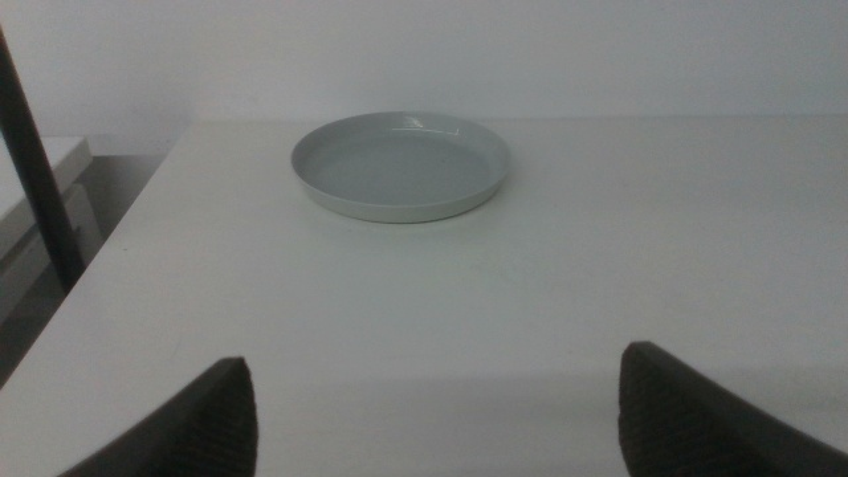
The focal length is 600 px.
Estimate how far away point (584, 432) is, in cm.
28.2
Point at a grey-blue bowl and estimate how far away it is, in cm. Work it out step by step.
Pixel: (400, 163)
Edges: (290, 167), (513, 167)
Span in the image = 513 - 290 = 223 px
Actual span ≈ 18.1 cm
Distance = focal length * actual span / span in the image = 600 * 18.1 / 223 = 48.7 cm
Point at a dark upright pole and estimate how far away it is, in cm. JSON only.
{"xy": [33, 174], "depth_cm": 37.2}
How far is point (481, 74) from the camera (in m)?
0.592
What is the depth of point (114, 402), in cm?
29.8
